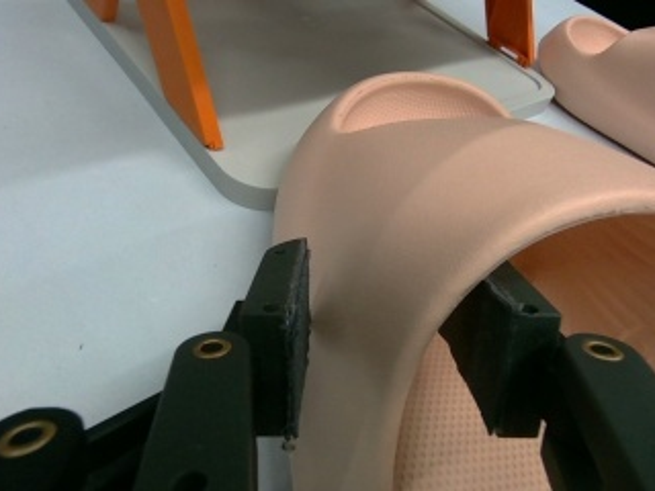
The estimated depth of pixel (551, 354) from the camera is 7 centimeters.
The estimated depth of pixel (467, 320) from the camera is 8 centimeters.
Comparing pixel (240, 54) and pixel (482, 266), the more distant object is pixel (240, 54).
Of pixel (236, 111) and pixel (46, 240), the one sitting further away is pixel (236, 111).
Pixel (600, 338) has a depth from the camera of 7 centimeters.
